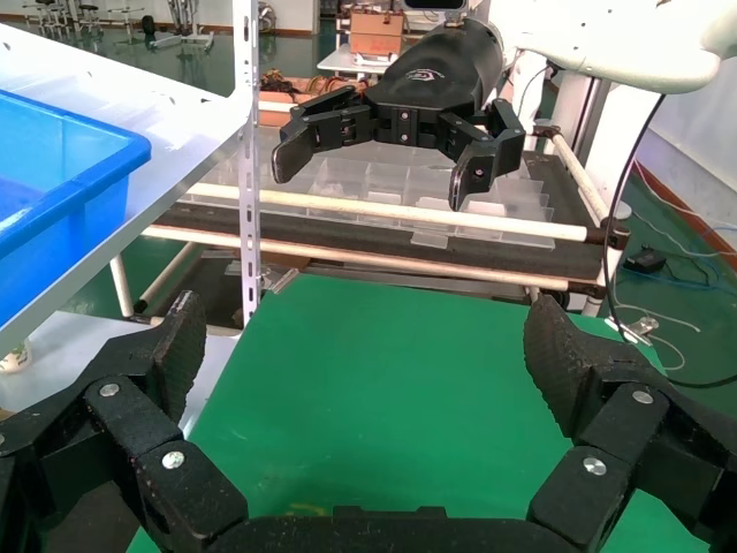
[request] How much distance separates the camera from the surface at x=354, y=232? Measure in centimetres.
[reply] 106.8 centimetres
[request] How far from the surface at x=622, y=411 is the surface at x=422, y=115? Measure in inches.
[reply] 9.9 inches
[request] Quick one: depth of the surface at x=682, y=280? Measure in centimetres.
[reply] 259.9 centimetres
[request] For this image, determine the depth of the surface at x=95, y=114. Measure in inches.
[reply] 22.4 inches
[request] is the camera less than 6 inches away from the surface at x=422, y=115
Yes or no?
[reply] no
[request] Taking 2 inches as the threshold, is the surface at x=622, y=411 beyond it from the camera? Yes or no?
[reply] yes
